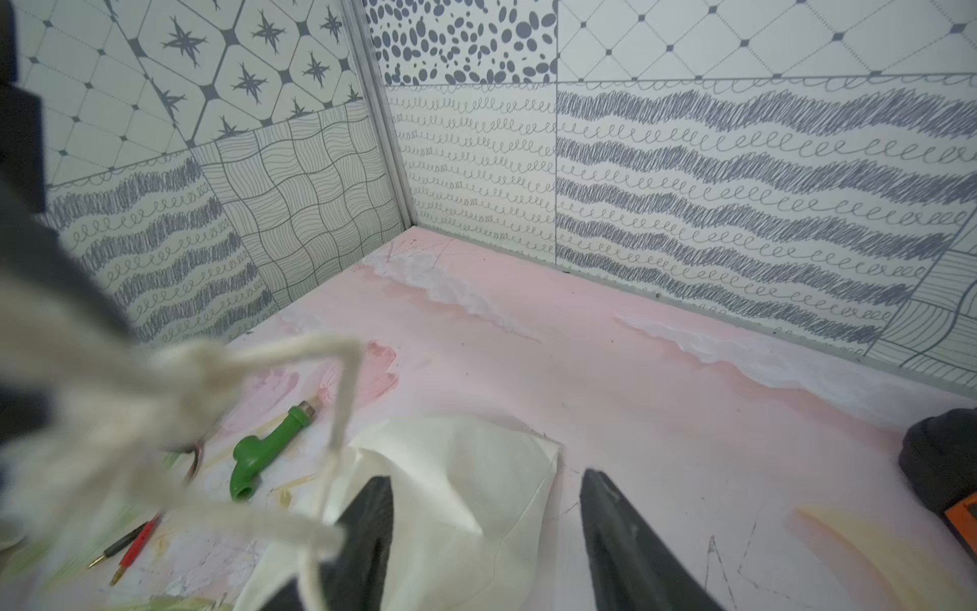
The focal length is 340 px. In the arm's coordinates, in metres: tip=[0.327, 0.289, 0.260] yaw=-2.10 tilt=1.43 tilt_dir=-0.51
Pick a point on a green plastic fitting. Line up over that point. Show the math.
Green plastic fitting: pixel (265, 449)
Where the gripper would land: below the image
Error right in the image ≈ -0.269 m
Error up in the image ≈ 0.169 m
Image right, in the arm's axes = (cos(yaw), sin(yaw)) = (cos(-2.10), sin(-2.10)) = (-0.505, -0.863)
Image up, in the arm's axes = (-sin(yaw), cos(yaw)) = (0.863, -0.505)
Move = error right · image right + error up · image up = -0.269 · (-0.505, -0.863) + 0.169 · (0.863, -0.505) = (0.282, 0.147) m
Goal = tip + move = (0.327, 0.289) + (0.282, 0.147) = (0.609, 0.436) m
Distance to move = √(0.282² + 0.147²) = 0.318 m
Lined up before moving (within 0.02 m)? 0.318 ≥ 0.02, so no
